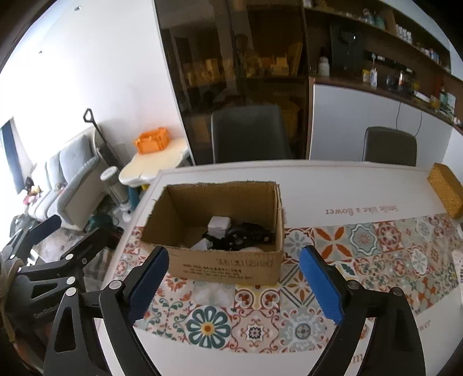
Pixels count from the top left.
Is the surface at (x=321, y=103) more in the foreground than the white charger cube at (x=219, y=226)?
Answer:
no
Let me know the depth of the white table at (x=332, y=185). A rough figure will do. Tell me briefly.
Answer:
The camera is 51 centimeters from the white table at (x=332, y=185).
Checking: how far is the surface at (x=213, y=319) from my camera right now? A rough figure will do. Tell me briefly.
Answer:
Its depth is about 29 centimeters.
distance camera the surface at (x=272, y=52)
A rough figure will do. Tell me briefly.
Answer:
Somewhere near 88 centimeters.
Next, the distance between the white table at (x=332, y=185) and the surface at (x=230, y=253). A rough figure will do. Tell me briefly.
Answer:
Close to 44 centimeters.
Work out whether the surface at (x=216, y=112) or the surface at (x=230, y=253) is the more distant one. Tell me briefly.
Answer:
Farther: the surface at (x=216, y=112)
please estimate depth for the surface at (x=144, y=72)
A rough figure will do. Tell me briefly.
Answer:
Approximately 113 centimeters.
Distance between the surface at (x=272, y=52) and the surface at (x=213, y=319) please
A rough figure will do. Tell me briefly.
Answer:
It comes to 140 centimeters.
